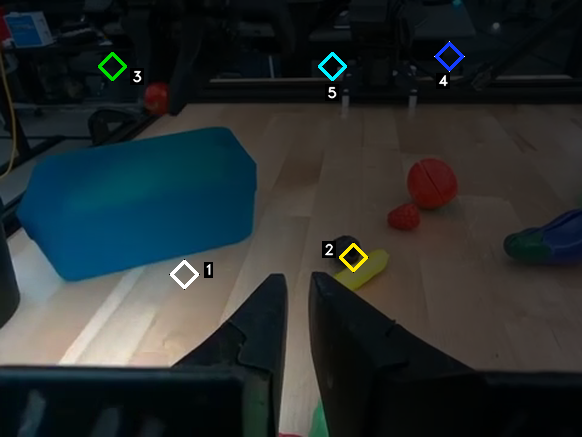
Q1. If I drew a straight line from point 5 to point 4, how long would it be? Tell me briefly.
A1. About 26.1cm apart.

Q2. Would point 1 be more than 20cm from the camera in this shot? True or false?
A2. True.

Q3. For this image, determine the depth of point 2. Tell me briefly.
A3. It's about 30.7cm away.

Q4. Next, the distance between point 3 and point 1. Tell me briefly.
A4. It's about 366.7cm.

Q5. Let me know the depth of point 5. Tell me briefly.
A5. Close to 97.4cm.

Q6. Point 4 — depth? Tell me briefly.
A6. It's about 88.6cm away.

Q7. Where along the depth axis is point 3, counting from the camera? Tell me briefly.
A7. I'd estimate 335.4cm.

